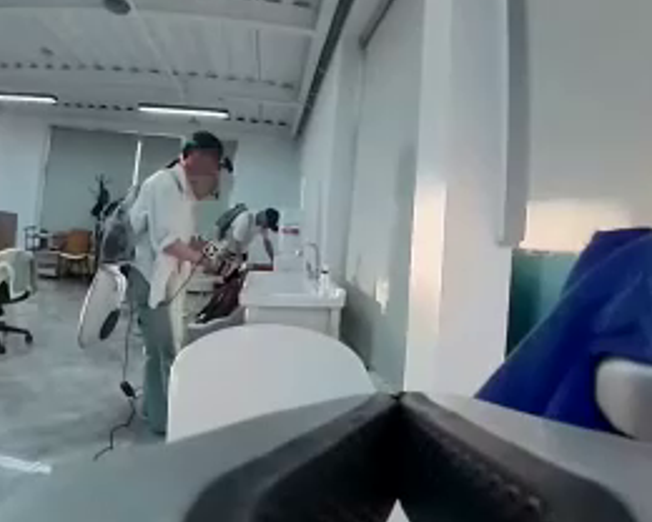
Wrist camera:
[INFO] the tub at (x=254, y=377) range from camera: 4.5 ft
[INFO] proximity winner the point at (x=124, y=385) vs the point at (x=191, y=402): The point at (x=191, y=402)
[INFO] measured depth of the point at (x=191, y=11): 8.6 ft
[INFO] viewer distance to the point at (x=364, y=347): 6.7 ft
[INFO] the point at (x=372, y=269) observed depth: 6.7 ft
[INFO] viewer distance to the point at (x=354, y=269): 7.9 ft
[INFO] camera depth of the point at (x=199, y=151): 6.3 ft
